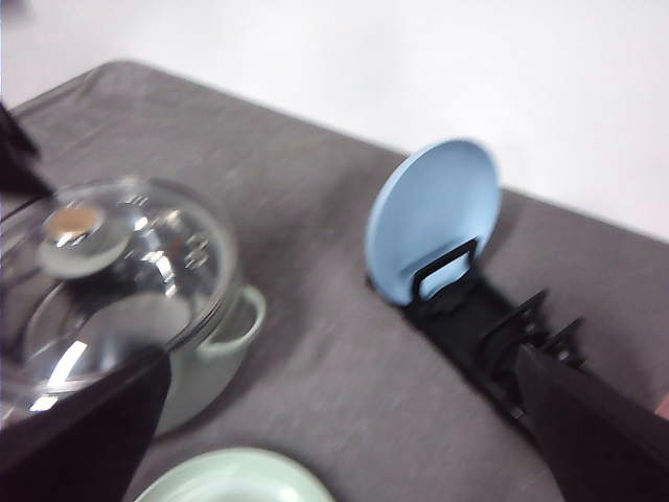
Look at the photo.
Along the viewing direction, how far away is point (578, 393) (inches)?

~3.5 in

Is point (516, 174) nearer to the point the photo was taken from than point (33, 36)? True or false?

true

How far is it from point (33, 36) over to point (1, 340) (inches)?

~38.4 in

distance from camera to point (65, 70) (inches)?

~44.1 in

